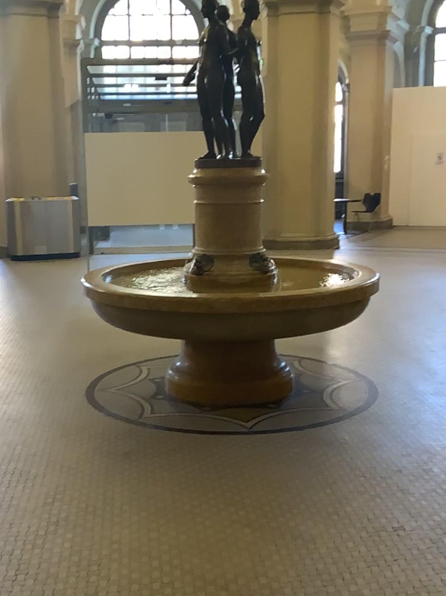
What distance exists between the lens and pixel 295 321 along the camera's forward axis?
176 inches

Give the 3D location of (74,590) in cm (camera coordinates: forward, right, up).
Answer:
(281, -54, -106)

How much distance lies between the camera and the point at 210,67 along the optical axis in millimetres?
4926

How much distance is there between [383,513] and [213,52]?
298 centimetres

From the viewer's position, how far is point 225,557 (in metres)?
3.06

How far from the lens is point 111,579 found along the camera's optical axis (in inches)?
114

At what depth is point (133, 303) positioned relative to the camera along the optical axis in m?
4.55

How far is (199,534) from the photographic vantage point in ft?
10.6

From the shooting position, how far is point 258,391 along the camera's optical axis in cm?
500

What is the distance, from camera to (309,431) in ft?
14.7

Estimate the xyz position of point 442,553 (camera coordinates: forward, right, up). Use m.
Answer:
(3.08, 0.85, -0.99)

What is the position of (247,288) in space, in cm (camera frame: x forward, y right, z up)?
(464, 14, 6)

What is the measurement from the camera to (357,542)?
317 centimetres
